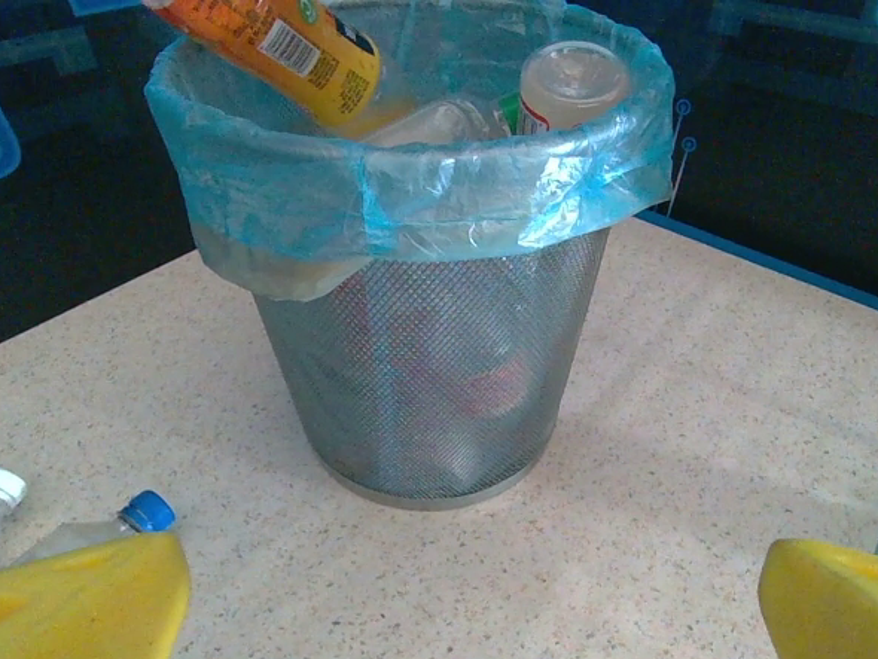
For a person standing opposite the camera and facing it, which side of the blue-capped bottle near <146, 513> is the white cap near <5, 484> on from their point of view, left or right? right
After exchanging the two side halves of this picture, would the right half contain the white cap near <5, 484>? yes
